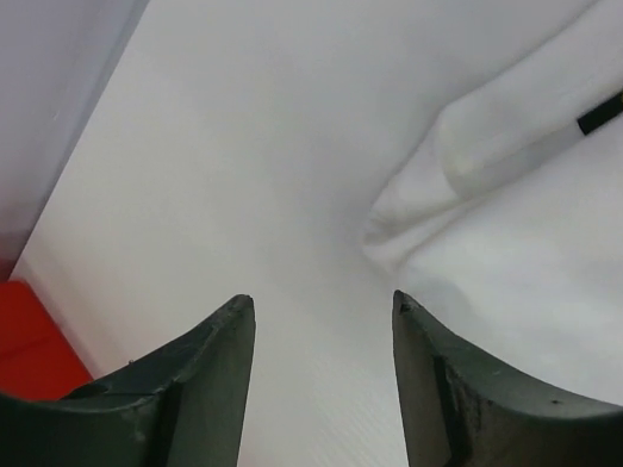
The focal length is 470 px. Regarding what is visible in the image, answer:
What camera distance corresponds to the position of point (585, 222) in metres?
0.185

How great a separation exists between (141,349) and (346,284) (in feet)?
0.558

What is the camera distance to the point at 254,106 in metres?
0.251

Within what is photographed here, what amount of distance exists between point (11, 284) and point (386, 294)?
0.301m

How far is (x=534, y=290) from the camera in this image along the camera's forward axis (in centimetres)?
19.9

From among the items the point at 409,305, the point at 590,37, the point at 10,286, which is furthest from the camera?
the point at 10,286

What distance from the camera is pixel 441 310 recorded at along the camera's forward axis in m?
0.220

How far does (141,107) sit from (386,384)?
8.57 inches

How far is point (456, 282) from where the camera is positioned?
0.702 feet

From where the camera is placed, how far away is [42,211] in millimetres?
367

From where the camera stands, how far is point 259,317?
0.273 m

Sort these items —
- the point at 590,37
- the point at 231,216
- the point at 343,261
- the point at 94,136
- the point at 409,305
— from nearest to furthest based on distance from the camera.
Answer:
the point at 409,305 → the point at 590,37 → the point at 343,261 → the point at 231,216 → the point at 94,136

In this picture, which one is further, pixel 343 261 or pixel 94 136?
pixel 94 136

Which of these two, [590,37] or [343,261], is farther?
[343,261]

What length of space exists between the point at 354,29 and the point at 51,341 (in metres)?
0.309

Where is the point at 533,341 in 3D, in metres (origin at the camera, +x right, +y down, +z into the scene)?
(0.098, 0.048, 0.203)

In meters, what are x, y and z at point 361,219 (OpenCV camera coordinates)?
(0.025, -0.007, 0.233)

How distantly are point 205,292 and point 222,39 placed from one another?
147 millimetres

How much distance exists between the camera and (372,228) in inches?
9.09

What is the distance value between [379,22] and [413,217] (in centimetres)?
9.0

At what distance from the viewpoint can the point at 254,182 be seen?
259 millimetres

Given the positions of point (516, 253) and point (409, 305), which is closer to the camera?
point (409, 305)

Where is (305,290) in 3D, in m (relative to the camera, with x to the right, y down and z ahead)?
(-0.003, 0.031, 0.256)
